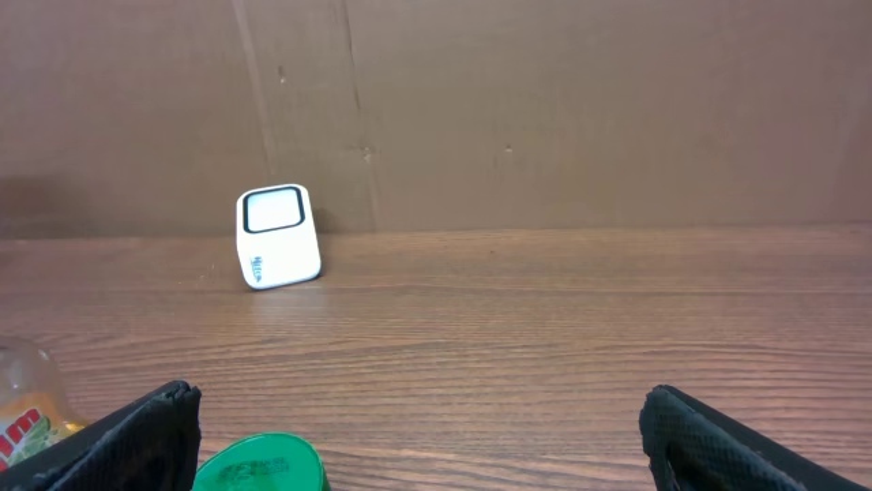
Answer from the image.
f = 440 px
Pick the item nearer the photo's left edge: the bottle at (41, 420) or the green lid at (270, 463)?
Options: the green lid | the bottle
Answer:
the bottle
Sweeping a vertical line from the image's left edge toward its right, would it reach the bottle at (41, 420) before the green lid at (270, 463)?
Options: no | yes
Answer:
yes
